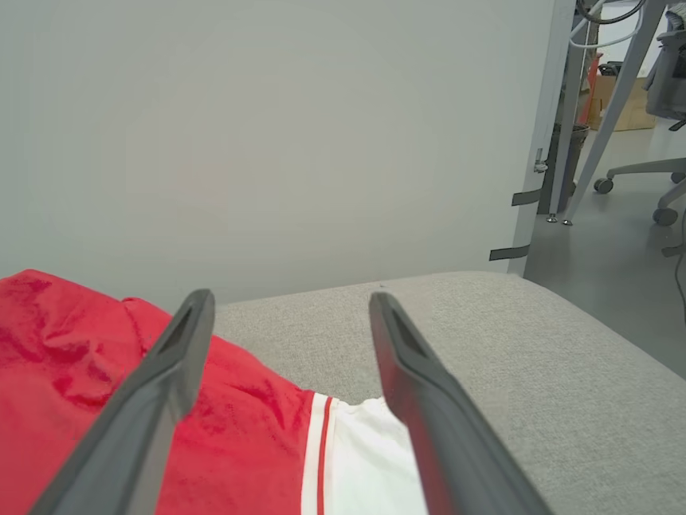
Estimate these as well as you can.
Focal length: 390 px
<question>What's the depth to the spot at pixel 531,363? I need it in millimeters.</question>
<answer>325</answer>
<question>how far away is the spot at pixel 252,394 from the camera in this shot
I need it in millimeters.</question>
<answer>264</answer>
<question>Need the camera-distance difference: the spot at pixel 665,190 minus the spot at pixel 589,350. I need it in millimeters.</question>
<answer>1430</answer>
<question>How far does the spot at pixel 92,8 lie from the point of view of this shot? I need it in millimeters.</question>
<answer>395</answer>
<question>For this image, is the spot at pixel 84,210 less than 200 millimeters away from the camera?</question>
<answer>no</answer>
